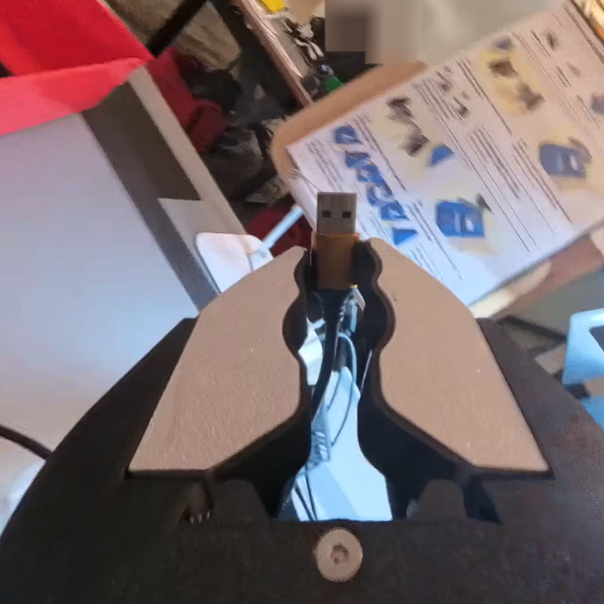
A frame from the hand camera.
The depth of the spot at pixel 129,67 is 45.2 centimeters.
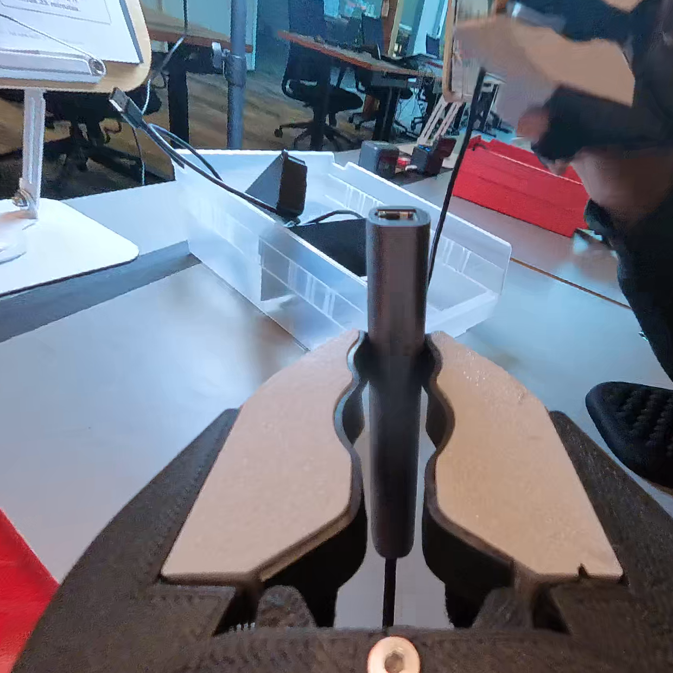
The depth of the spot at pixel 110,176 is 247.4 centimeters.
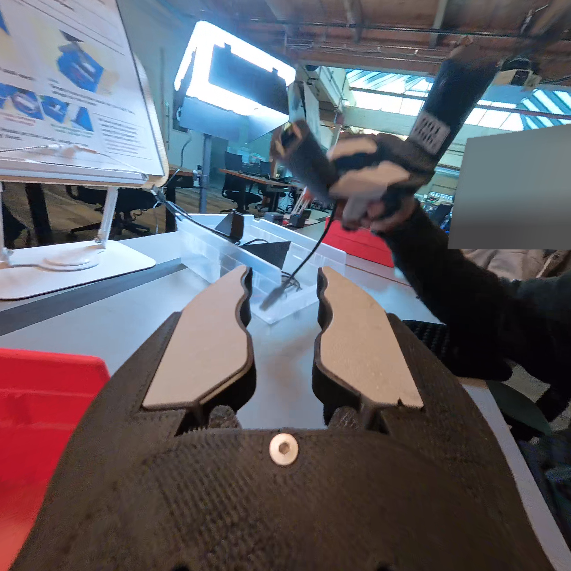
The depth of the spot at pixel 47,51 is 31.4 centimeters.
